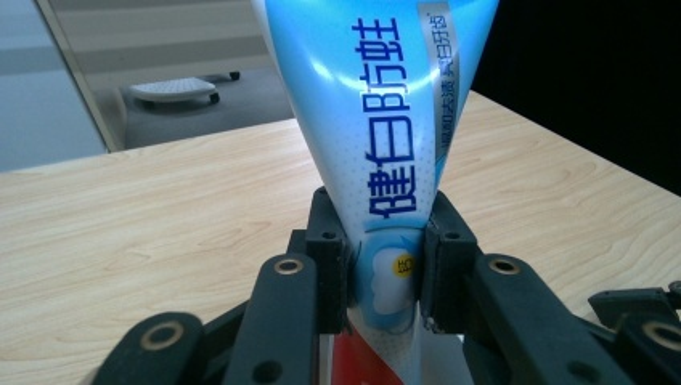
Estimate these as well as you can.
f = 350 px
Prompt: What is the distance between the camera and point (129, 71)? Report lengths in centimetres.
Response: about 124.4 centimetres

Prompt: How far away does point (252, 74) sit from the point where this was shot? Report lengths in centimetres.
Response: about 223.6 centimetres

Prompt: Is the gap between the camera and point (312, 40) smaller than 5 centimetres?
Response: no

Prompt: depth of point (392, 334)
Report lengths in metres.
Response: about 0.090 metres

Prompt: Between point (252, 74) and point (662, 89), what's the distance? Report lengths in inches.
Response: about 79.2 inches

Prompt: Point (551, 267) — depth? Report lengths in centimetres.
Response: about 27.1 centimetres

